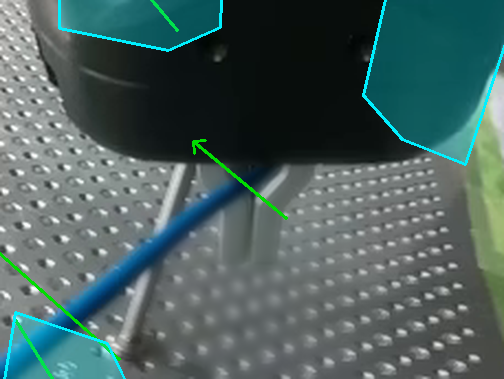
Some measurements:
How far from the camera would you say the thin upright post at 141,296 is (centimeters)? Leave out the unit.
26.8
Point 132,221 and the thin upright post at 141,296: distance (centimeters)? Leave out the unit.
9.4
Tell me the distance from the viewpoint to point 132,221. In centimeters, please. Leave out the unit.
35.6
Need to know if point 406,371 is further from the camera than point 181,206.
Yes
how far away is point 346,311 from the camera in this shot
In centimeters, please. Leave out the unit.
35.5
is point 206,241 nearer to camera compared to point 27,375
No
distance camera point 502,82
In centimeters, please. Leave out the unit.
80.2
